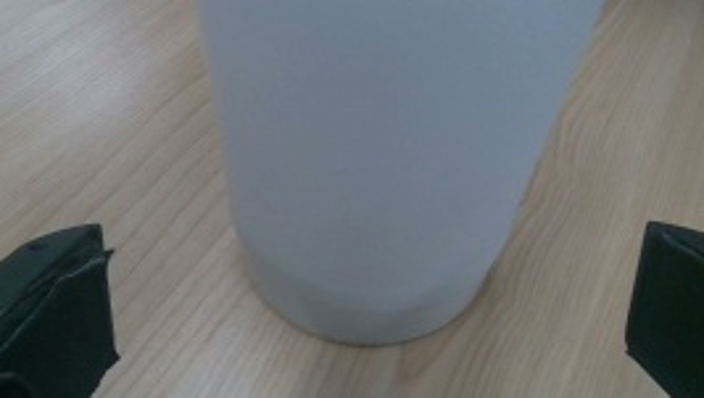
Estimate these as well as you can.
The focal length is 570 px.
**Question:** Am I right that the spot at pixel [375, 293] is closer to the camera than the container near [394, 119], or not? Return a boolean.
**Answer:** false

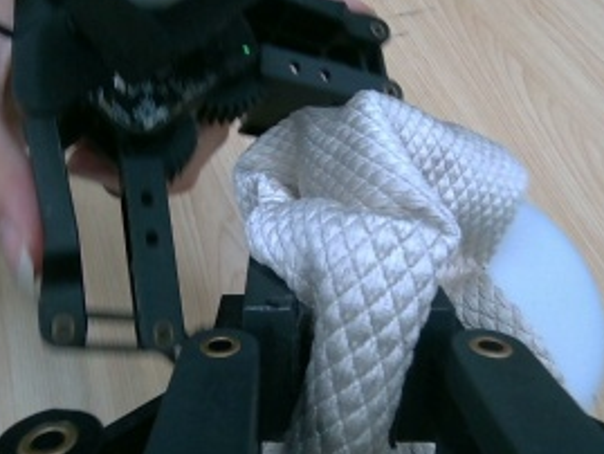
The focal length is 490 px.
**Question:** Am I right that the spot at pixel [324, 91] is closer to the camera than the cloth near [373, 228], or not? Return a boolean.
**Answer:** false

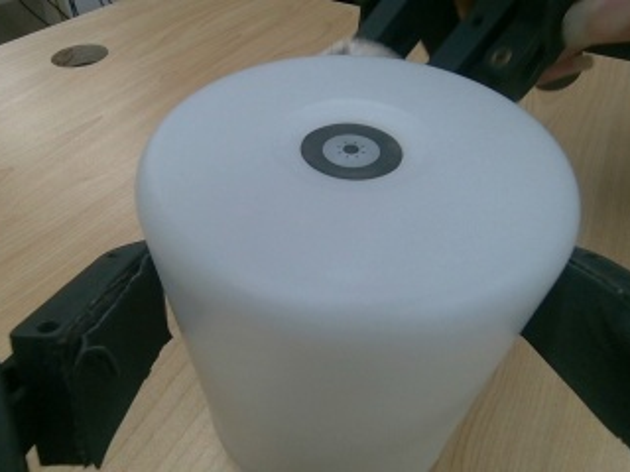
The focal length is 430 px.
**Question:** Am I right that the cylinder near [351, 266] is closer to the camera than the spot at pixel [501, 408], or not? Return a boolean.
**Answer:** true

